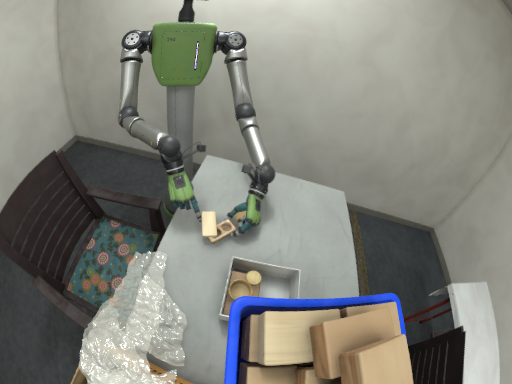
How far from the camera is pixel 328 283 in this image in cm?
61.8

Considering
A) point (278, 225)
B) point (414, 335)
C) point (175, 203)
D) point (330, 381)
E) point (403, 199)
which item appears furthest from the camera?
point (403, 199)

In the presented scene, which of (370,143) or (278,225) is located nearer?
(278,225)

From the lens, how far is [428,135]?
49.01 inches

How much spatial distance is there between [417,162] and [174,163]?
6.392 ft

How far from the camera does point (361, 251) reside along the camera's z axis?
5.384 ft

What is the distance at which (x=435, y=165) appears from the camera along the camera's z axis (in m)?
1.41

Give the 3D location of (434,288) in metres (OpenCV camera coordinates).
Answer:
(1.955, 1.057, 1.434)

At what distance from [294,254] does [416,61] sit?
4.979 ft

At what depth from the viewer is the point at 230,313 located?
31.4cm

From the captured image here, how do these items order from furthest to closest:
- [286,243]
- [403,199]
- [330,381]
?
[403,199] > [286,243] > [330,381]

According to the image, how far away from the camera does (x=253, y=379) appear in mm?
231

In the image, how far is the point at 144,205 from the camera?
0.84m

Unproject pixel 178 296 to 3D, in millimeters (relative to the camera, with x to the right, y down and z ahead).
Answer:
(-221, 298, 499)

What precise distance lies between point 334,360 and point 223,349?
35.7 cm

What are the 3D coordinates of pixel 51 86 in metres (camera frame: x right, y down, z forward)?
(-2.198, -1.134, 1.162)

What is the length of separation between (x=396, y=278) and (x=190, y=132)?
2092 mm

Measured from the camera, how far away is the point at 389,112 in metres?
1.23

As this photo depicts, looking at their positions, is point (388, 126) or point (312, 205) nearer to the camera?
point (312, 205)

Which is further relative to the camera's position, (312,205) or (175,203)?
(312,205)

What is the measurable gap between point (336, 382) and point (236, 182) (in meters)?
0.77

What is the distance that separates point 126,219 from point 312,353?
1607 millimetres

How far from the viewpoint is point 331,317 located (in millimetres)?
283
